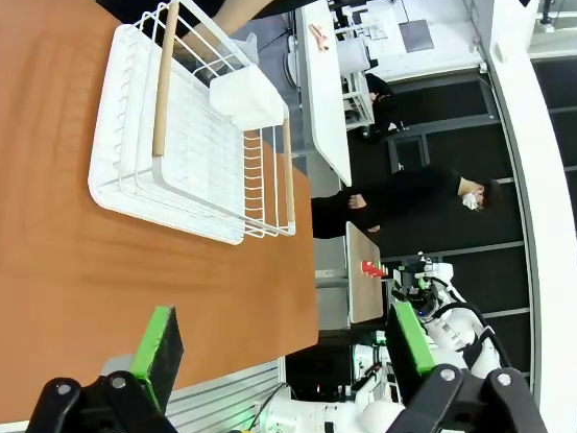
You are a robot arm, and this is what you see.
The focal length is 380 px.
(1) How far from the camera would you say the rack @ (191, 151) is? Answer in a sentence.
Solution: That's 0.694 m.
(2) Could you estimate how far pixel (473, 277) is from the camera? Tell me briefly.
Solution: 2.925 m.
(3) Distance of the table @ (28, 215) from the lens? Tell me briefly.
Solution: 0.363 m from the camera.
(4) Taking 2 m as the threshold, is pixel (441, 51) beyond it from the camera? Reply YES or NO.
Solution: YES
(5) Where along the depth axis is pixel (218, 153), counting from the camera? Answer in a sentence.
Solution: That's 0.782 m.
